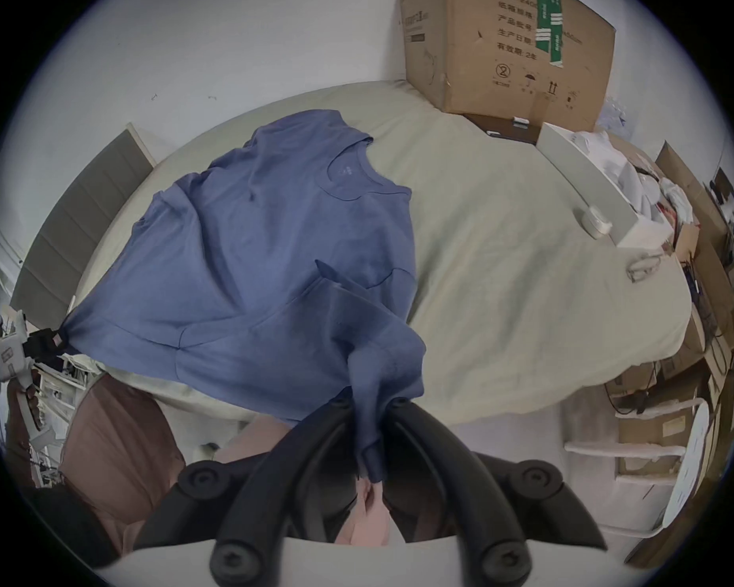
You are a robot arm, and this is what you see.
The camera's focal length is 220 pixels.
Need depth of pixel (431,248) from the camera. The distance from the camera to pixel (431,248) is 209 mm.
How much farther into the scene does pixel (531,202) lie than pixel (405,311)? Relative to pixel (405,311), pixel (531,202) is further back by 57 mm.
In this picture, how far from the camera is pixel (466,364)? Pixel (466,364) sits 157 mm from the camera.
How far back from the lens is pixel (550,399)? The distance from the camera to pixel (550,399) is 142 mm.
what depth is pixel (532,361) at Pixel (532,361) appears at a camera distance of 148 mm.
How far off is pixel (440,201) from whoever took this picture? Pixel (440,201) sits 241 mm from the camera.
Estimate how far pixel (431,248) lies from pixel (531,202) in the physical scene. Measured point to point, pixel (531,202) and pixel (431,248) are 176 mm apart.
